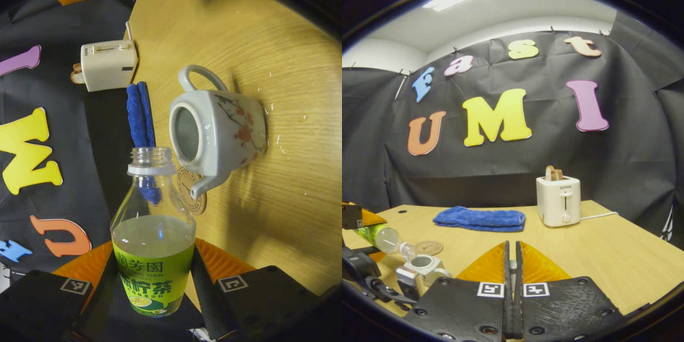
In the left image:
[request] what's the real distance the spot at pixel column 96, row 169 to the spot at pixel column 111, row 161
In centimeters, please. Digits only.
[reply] 6.7
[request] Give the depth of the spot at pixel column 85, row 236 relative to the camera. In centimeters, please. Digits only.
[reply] 60.4
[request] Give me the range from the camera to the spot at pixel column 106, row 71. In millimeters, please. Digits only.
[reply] 336
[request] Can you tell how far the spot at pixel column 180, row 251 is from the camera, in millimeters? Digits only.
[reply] 93
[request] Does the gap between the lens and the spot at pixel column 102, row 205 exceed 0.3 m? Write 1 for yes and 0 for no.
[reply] 1
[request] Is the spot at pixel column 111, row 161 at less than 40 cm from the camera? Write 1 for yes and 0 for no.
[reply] 0
